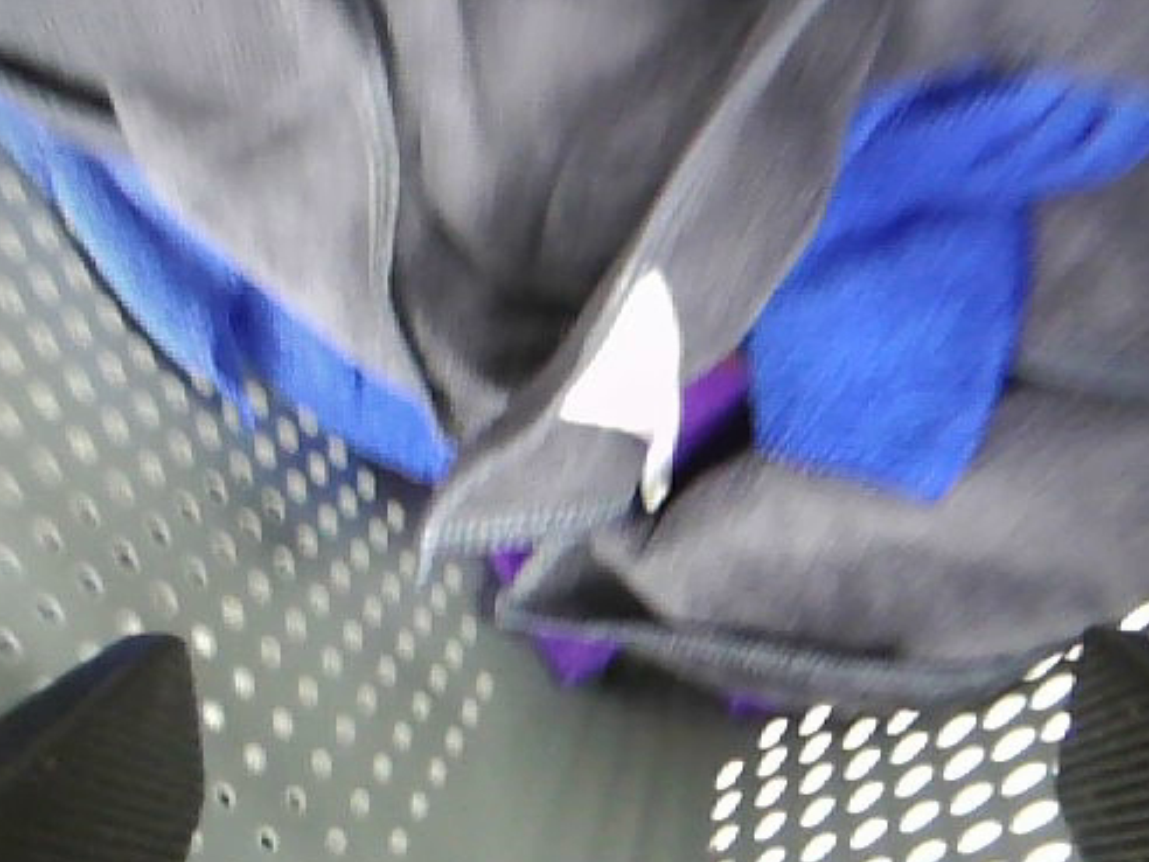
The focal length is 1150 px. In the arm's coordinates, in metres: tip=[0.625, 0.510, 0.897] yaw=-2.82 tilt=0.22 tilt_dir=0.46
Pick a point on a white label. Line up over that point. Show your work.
White label: at (631, 358)
Going straight down, the gripper lands at: (744, 374)
Offset right in the picture ≈ -0.012 m
Offset up in the picture ≈ 0.019 m
Picture right, in the arm's axes = (cos(yaw), sin(yaw)) = (cos(-2.82), sin(-2.82)) = (-0.949, -0.316)
Picture up, in the arm's axes = (-sin(yaw), cos(yaw)) = (0.316, -0.949)
Move = offset right × picture right + offset up × picture up = -0.012 × (-0.949, -0.316) + 0.019 × (0.316, -0.949) = (0.017, -0.014) m
New position = tip + move = (0.625, 0.510) + (0.017, -0.014) = (0.642, 0.496) m
Distance to move = √(0.017² + (-0.014)²) = 0.022 m
Lined up to begin with (within 0.02 m)? 0.022 ≥ 0.02, so no
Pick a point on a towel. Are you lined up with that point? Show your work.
Towel: at (563, 87)
Going straight down, the gripper lands at: (744, 374)
Offset right in the picture ≈ -0.034 m
Offset up in the picture ≈ 0.051 m
Picture right, in the arm's axes = (cos(yaw), sin(yaw)) = (cos(-2.82), sin(-2.82)) = (-0.949, -0.316)
Picture up, in the arm's axes = (-sin(yaw), cos(yaw)) = (0.316, -0.949)
Move = offset right × picture right + offset up × picture up = -0.034 × (-0.949, -0.316) + 0.051 × (0.316, -0.949) = (0.048, -0.038) m
New position = tip + move = (0.625, 0.510) + (0.048, -0.038) = (0.673, 0.472) m
Distance to move = √(0.048² + (-0.038)²) = 0.061 m
Lined up (within 0.02 m)? 0.061 ≥ 0.02, so no
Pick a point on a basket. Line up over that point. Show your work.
Basket: at (75, 438)
Going straight down, the gripper lands at: (744, 374)
Offset right in the picture ≈ -0.114 m
Offset up in the picture ≈ -0.010 m
Picture right, in the arm's axes = (cos(yaw), sin(yaw)) = (cos(-2.82), sin(-2.82)) = (-0.949, -0.316)
Picture up, in the arm's axes = (-sin(yaw), cos(yaw)) = (0.316, -0.949)
Move = offset right × picture right + offset up × picture up = -0.114 × (-0.949, -0.316) + (-0.010) × (0.316, -0.949) = (0.105, 0.046) m
New position = tip + move = (0.625, 0.510) + (0.105, 0.046) = (0.730, 0.556) m
Distance to move = √(0.105² + 0.046²) = 0.115 m
Lined up to begin with (within 0.02 m)? 0.115 ≥ 0.02, so no
